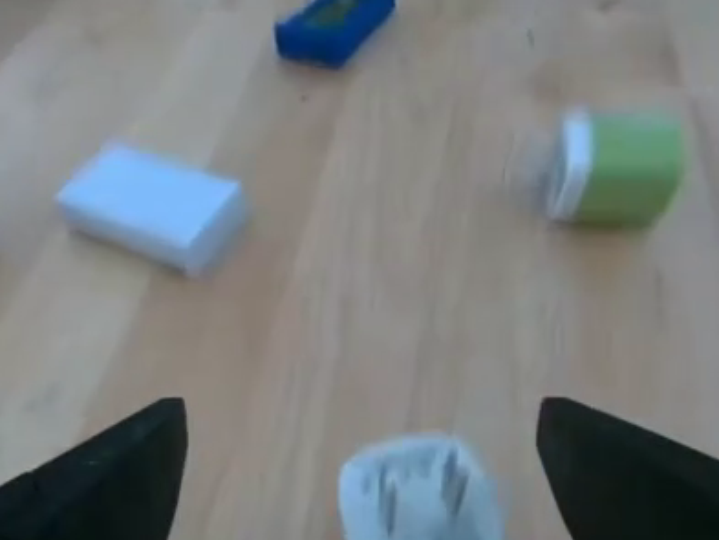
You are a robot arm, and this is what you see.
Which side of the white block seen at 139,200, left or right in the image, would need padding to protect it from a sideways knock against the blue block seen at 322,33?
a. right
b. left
a
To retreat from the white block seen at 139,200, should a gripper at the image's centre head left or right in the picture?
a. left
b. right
b
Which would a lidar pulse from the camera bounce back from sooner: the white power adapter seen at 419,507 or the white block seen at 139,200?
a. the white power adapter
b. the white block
a
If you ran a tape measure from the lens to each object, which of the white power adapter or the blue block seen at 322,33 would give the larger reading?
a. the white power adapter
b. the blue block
b
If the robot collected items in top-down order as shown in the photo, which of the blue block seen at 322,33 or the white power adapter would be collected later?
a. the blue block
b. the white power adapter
b
